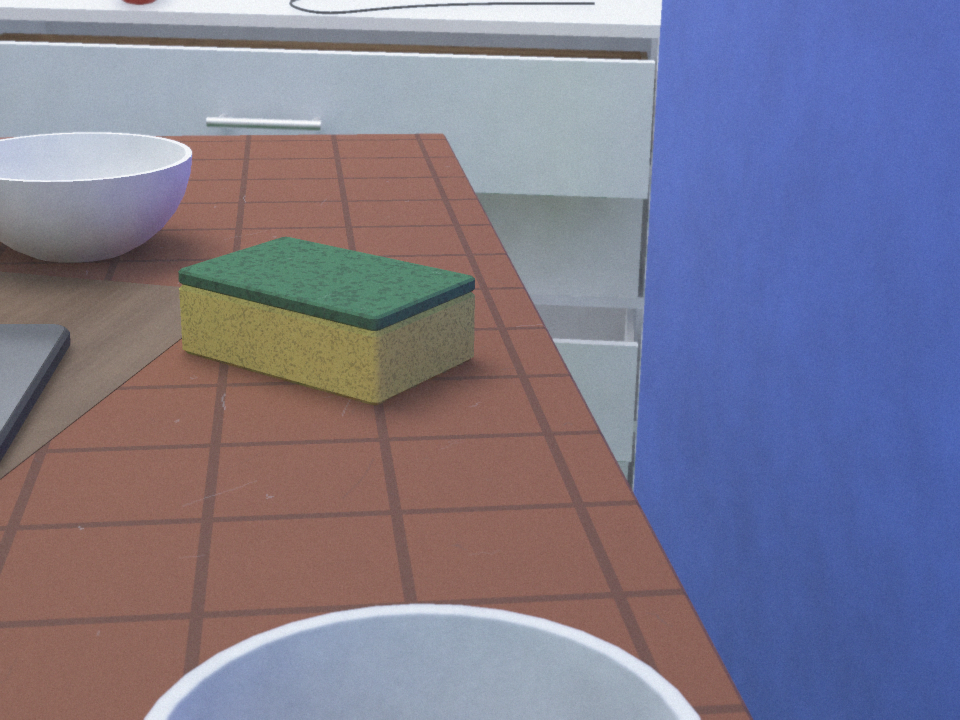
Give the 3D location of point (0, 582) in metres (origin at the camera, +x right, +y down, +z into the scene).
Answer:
(-0.138, 0.064, 0.420)

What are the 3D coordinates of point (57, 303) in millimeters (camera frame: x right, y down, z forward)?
(-192, -26, 663)

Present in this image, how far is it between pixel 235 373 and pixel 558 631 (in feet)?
1.191

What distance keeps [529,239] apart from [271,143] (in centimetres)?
74.7

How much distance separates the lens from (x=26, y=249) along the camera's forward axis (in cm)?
71.1

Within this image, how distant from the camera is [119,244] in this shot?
2.348 feet

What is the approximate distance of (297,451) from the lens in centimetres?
51.2

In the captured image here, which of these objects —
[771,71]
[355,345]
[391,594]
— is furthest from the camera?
[771,71]

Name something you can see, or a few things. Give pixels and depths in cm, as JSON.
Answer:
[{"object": "sponge", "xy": [328, 317], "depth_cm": 55.1}]

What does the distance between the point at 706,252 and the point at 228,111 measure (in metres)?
0.745

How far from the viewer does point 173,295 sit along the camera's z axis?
678 mm

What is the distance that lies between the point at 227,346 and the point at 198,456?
0.295 feet

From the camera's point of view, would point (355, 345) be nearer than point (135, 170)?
Yes

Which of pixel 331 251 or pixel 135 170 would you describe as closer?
pixel 331 251

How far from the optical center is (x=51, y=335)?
59.7 cm

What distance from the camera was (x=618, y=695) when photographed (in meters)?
0.233

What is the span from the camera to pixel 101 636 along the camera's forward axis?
393 mm

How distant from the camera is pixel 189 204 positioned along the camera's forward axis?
2.766 ft
